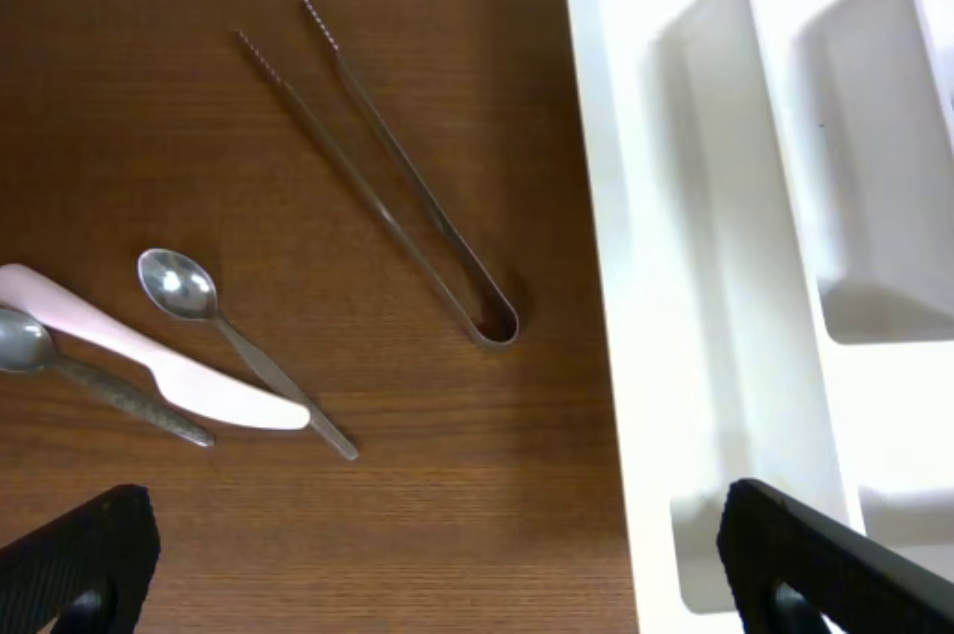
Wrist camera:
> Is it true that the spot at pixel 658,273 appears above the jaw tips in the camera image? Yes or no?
Yes
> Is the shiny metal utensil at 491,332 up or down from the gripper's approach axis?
down
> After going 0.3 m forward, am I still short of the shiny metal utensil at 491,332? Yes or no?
No
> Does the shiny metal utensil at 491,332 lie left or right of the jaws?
right
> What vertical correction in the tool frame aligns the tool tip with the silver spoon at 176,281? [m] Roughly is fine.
0.04 down
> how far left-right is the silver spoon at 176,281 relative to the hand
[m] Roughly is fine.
0.13 left
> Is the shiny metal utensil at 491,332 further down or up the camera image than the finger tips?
Up
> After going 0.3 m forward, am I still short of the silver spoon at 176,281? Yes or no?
No
